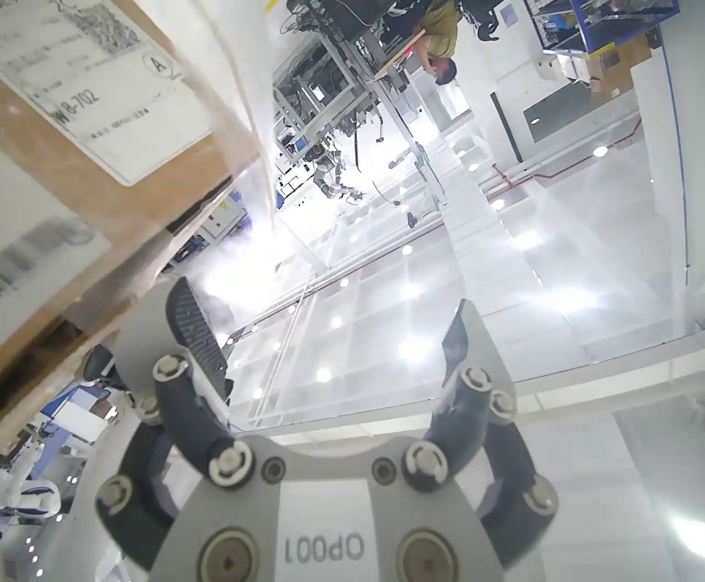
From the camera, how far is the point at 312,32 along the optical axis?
254.5 cm

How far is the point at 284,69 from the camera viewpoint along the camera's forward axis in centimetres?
289.4

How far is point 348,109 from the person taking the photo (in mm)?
3261

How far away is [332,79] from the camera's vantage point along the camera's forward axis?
3.37 m

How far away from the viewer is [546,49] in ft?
9.59

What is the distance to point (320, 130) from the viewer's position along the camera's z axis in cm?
328.7

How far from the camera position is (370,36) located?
2.10 m

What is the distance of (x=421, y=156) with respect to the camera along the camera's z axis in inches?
132.14
